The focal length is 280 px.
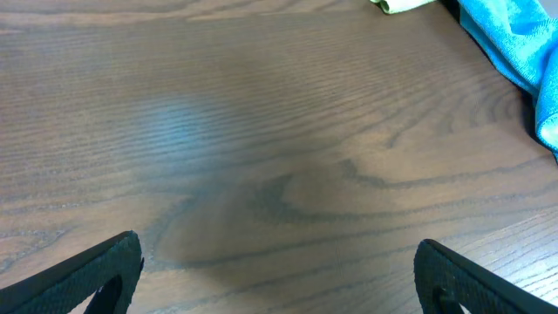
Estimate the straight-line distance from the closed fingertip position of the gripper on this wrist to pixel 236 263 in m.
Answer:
0.111

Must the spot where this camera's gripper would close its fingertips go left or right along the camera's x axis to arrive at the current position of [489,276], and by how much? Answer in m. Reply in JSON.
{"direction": "right", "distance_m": 0.051}

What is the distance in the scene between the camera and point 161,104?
0.768ft

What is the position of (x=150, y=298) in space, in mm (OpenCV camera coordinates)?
(-79, 90, 176)

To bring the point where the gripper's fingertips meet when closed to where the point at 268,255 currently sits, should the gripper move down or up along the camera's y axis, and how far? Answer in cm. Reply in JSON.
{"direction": "down", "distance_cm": 3.6}

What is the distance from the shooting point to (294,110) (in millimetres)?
256

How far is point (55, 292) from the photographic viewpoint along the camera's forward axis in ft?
0.198

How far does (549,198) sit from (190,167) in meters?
0.337

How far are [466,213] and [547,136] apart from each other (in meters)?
0.139

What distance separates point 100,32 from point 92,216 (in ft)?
0.551

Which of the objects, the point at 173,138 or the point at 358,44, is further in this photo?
the point at 358,44

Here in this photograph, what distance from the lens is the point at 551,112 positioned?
27.9cm

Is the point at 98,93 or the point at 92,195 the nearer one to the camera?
the point at 92,195

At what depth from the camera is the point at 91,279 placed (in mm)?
71

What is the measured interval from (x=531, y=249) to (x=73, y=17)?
457 millimetres

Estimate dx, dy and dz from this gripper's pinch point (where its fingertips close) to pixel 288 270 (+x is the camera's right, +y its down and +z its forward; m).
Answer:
(0.008, 0.046, 0.104)

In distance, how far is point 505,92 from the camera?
1.062 feet

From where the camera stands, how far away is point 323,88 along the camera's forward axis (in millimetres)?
274

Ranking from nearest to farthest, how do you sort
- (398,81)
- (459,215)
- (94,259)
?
(94,259) < (459,215) < (398,81)

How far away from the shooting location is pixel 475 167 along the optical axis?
27.0cm

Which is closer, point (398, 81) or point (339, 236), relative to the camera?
point (339, 236)

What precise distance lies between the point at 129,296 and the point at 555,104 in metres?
0.388

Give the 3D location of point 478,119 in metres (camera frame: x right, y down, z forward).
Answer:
(0.214, -0.038, 0.297)

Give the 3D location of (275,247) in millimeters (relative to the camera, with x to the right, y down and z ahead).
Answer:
(-1, 66, 204)

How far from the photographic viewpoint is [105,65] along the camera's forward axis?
0.785ft

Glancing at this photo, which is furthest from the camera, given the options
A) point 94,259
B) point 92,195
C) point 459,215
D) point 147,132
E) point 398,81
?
point 398,81

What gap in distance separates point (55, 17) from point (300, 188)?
10.39 inches
